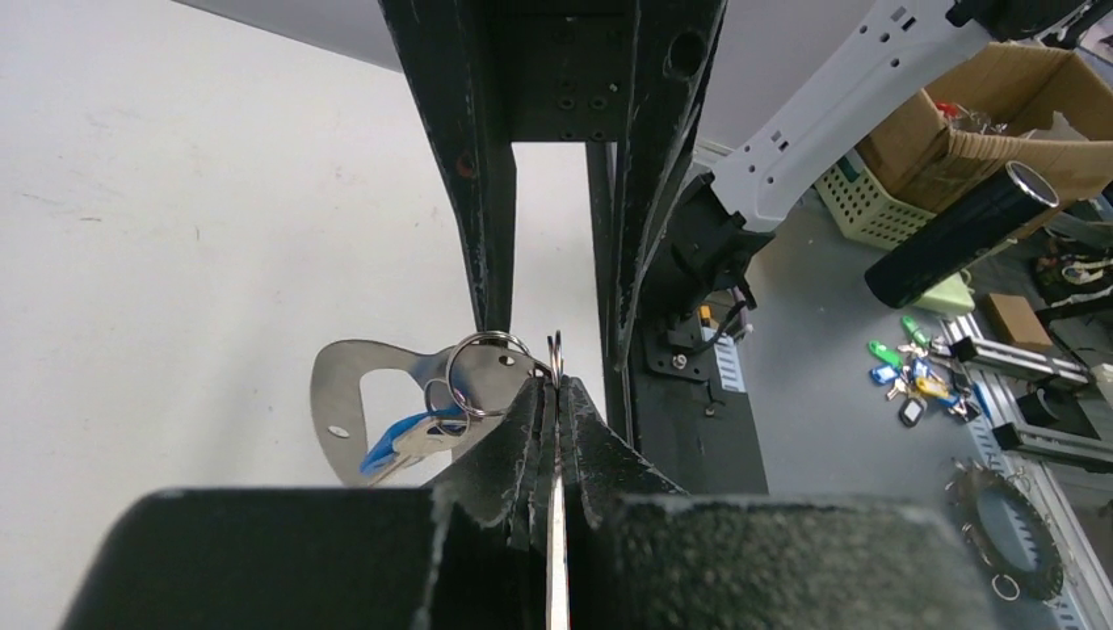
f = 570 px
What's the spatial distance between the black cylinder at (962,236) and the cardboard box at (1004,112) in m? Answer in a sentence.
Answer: Measured in 3D, the distance from the black cylinder to the cardboard box is 0.324 m.
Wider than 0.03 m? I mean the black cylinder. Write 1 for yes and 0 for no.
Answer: 1
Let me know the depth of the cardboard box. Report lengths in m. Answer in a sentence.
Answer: The cardboard box has a depth from the camera of 0.845 m.
